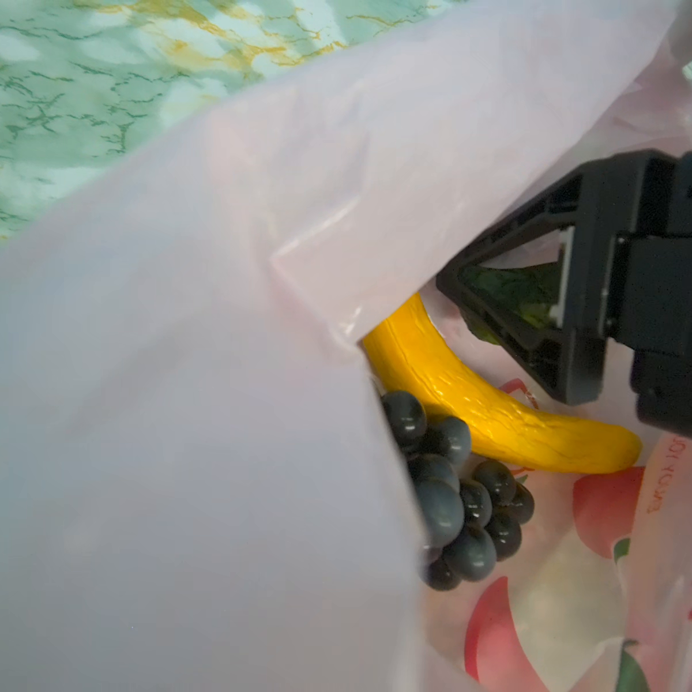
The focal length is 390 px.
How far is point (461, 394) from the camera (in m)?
0.167
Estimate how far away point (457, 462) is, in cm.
15.4
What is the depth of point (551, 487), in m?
0.180
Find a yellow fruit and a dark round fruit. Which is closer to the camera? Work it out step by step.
Yellow fruit: pixel (521, 436), depth: about 16.8 cm
Dark round fruit: pixel (471, 553), depth: about 14.2 cm
Compare the depths: 14.2 < 16.8
Answer: dark round fruit
